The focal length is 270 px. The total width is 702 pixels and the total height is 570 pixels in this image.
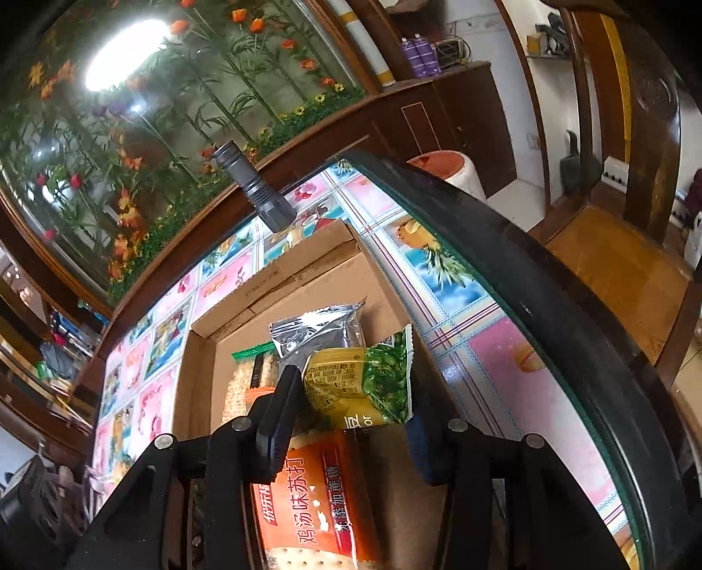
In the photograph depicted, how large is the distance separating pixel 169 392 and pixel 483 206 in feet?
1.362

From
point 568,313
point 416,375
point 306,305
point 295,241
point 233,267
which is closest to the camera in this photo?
point 416,375

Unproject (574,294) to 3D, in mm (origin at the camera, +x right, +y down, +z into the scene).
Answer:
(146, -5, 126)

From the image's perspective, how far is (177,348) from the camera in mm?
337

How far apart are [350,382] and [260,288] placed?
180mm

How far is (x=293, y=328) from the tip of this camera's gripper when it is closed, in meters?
0.063

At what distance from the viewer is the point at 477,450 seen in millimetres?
62

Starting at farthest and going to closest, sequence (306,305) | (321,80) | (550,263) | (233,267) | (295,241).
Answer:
(321,80) > (233,267) > (295,241) > (306,305) > (550,263)

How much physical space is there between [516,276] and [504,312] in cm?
3.0

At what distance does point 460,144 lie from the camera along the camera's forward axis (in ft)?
3.416

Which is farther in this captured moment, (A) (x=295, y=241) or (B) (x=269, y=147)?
(B) (x=269, y=147)

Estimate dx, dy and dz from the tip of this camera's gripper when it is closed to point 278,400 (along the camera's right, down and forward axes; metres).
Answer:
(-0.026, -0.001, -0.037)

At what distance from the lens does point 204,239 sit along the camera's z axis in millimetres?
1096

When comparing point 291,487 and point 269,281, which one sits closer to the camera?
point 291,487

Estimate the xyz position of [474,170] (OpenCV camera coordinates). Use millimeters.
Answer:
(382, -393, 668)

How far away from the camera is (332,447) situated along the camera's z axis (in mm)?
110

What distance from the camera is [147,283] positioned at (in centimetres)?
108.8

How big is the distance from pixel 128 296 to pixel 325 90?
4.619ft

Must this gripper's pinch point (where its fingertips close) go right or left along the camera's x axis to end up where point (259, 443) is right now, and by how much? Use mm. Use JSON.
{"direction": "left", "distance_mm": 28}

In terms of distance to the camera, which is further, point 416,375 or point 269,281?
point 269,281

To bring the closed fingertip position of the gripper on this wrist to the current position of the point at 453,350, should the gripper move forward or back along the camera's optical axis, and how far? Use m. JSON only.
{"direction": "forward", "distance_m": 0.022}

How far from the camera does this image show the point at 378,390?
3.79 inches

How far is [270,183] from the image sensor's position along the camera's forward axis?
1.060 metres

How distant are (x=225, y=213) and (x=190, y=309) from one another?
838 mm

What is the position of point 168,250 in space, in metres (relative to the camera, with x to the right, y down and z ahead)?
(-0.836, -0.246, 1.052)

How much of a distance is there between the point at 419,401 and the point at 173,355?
37.5cm

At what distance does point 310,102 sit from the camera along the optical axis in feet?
3.125
